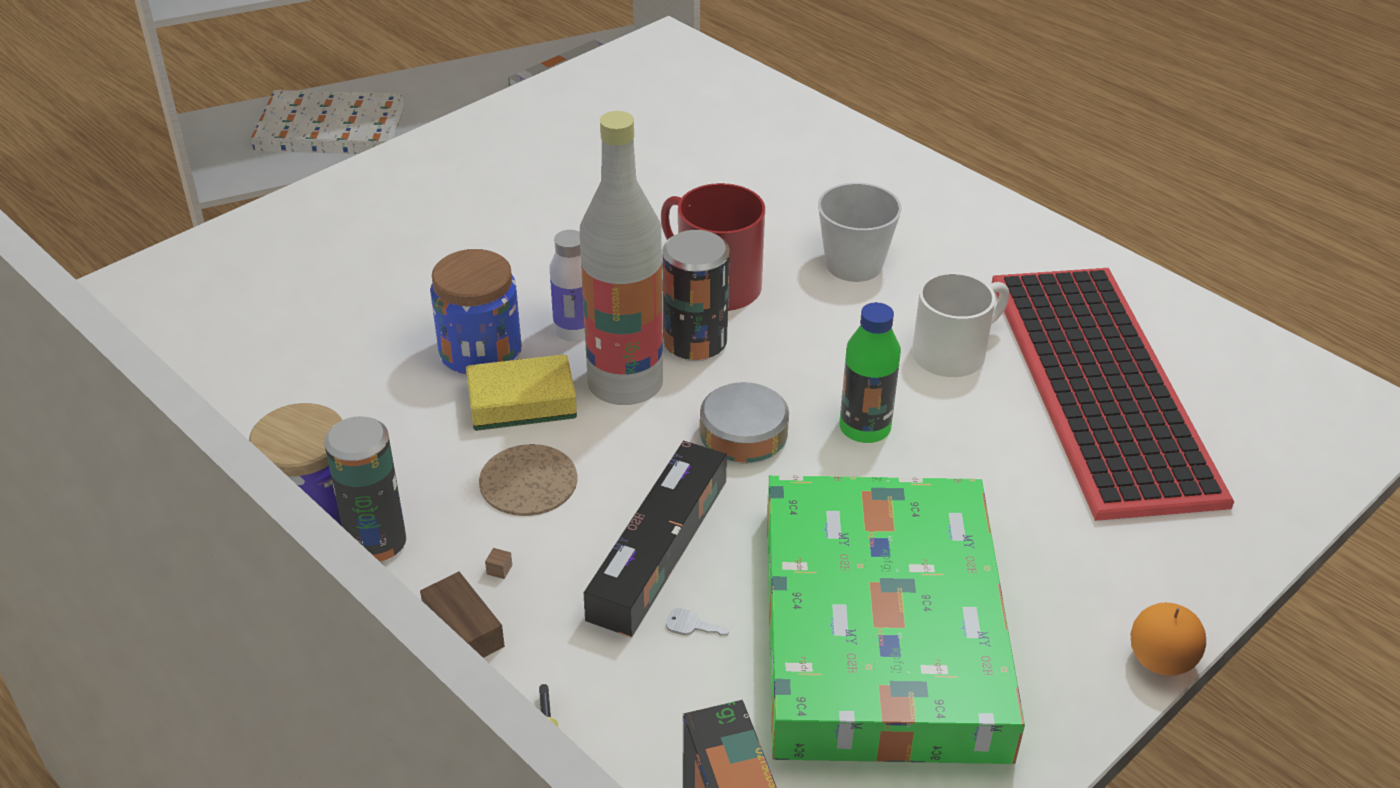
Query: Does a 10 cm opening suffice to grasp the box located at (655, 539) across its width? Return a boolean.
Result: True
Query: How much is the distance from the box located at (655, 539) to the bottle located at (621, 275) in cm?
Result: Roughly 25 cm in a straight line.
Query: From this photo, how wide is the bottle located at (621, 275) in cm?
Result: Around 7 cm across.
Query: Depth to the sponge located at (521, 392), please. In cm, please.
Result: I'd estimate 146 cm.
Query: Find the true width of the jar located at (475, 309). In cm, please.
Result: Somewhere near 8 cm.
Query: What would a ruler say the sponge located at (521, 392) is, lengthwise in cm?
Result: I'd put the sponge located at (521, 392) at 10 cm.
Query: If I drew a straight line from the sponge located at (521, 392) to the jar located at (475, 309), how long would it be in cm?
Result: 9 cm or so.
